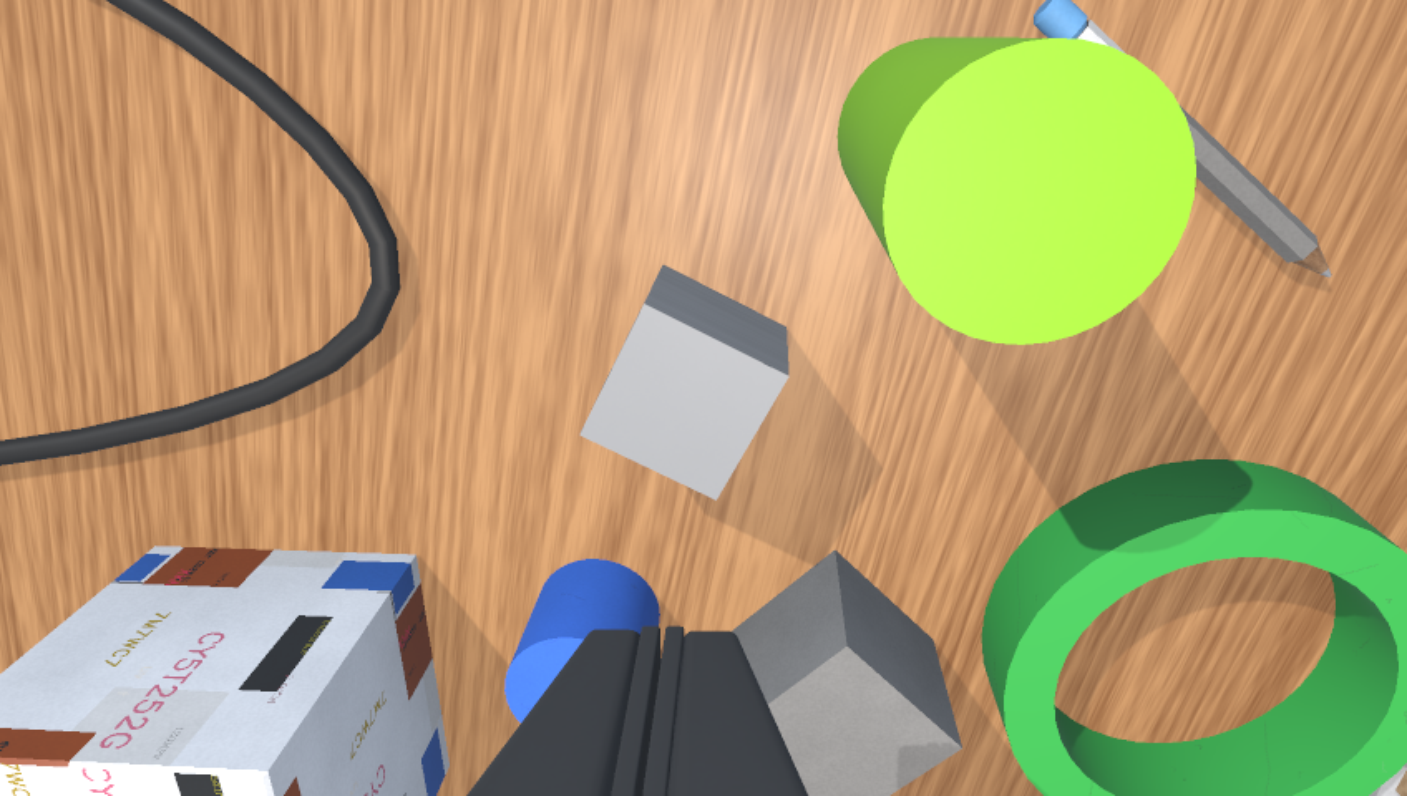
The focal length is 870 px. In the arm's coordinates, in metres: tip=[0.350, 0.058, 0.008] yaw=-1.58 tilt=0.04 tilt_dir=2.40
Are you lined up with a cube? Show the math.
Cube: pixel (691, 383)
Where the gripper would land: (704, 429)
Offset right in the image ≈ -0.003 m
Offset up in the image ≈ 0.010 m
Image right, in the arm's axes = (cos(yaw), sin(yaw)) = (cos(-1.58), sin(-1.58)) = (-0.009, -1.000)
Image up, in the arm's axes = (-sin(yaw), cos(yaw)) = (1.000, -0.009)
Move = offset right · image right + offset up · image up = -0.003 · (-0.009, -1.000) + 0.010 · (1.000, -0.009) = (0.010, 0.003) m
New position = tip + move = (0.350, 0.058) + (0.010, 0.003) = (0.360, 0.061) m
Distance to move = √(0.010² + 0.003²) = 0.010 m
Lined up (within 0.02 m)? 0.010 < 0.02, so yes
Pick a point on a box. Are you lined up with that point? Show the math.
Box: pixel (233, 682)
Where the gripper would land: (704, 429)
Offset right in the image ≈ -0.102 m
Offset up in the image ≈ -0.053 m
Image right, in the arm's axes = (cos(yaw), sin(yaw)) = (cos(-1.58), sin(-1.58)) = (-0.009, -1.000)
Image up, in the arm's axes = (-sin(yaw), cos(yaw)) = (1.000, -0.009)
Move = offset right · image right + offset up · image up = -0.102 · (-0.009, -1.000) + (-0.053) · (1.000, -0.009) = (-0.052, 0.102) m
New position = tip + move = (0.350, 0.058) + (-0.052, 0.102) = (0.298, 0.160) m
Distance to move = √((-0.052)² + 0.102²) = 0.114 m
Lined up (within 0.02 m)? 0.114 ≥ 0.02, so no
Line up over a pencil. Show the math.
Pencil: pixel (1210, 160)
Where the gripper would land: (704, 429)
Offset right in the image ≈ 0.101 m
Offset up in the image ≈ 0.050 m
Image right, in the arm's axes = (cos(yaw), sin(yaw)) = (cos(-1.58), sin(-1.58)) = (-0.009, -1.000)
Image up, in the arm's axes = (-sin(yaw), cos(yaw)) = (1.000, -0.009)
Move = offset right · image right + offset up · image up = 0.101 · (-0.009, -1.000) + 0.050 · (1.000, -0.009) = (0.049, -0.101) m
New position = tip + move = (0.350, 0.058) + (0.049, -0.101) = (0.399, -0.043) m
Distance to move = √(0.049² + (-0.101)²) = 0.112 m
Lined up before the move (within 0.02 m)? 0.112 ≥ 0.02, so no
